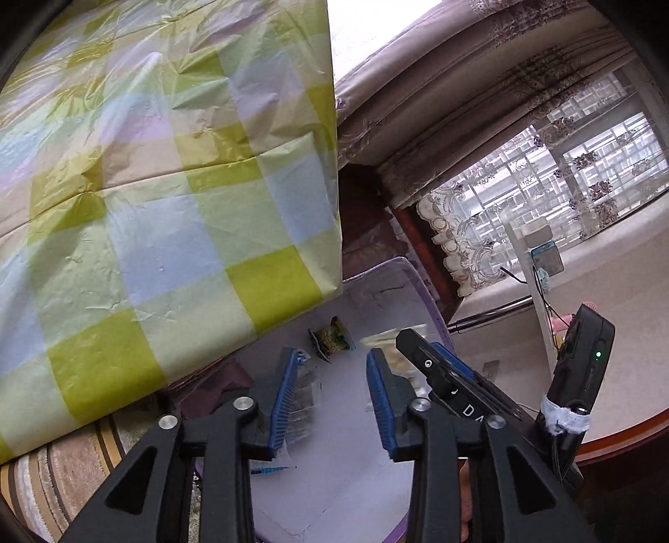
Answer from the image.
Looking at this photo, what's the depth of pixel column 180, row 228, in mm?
127 mm
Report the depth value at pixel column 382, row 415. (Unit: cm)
7.8 cm
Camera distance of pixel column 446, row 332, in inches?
13.0 in
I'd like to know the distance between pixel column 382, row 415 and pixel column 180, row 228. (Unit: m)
0.138 m
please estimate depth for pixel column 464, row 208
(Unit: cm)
136.8 cm
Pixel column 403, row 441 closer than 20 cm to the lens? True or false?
True
